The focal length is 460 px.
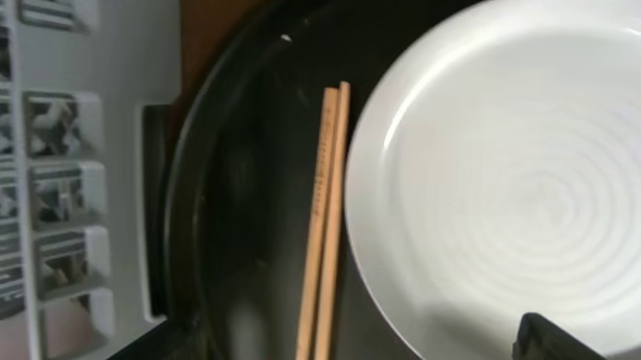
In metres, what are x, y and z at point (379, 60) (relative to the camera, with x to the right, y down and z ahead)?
(0.032, -0.064, 0.240)

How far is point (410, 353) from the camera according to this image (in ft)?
0.827

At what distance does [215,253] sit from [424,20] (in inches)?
8.03

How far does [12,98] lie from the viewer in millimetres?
249

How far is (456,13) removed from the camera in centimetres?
21.6

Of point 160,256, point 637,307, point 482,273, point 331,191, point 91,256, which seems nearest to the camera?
point 637,307

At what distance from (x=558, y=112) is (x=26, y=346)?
337 mm

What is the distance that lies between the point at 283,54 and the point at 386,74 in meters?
0.068

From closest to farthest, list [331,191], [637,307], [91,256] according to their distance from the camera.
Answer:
[637,307] → [331,191] → [91,256]

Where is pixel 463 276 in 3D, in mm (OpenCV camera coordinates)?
(73, 49, 229)

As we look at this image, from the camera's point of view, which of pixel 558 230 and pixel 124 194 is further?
pixel 124 194

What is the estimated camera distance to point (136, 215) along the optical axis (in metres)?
0.306

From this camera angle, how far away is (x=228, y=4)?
0.295 metres

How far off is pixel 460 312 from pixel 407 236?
47mm

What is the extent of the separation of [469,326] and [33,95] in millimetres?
258

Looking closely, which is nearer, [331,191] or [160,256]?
[331,191]

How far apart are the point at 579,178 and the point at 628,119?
0.032m

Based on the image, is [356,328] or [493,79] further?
[356,328]

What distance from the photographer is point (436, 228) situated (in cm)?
23.4

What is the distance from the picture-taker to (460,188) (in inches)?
8.82

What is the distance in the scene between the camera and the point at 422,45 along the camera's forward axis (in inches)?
8.17

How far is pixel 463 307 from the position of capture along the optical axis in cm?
23.1

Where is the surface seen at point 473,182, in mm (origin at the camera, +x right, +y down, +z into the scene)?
(76, 1, 221)
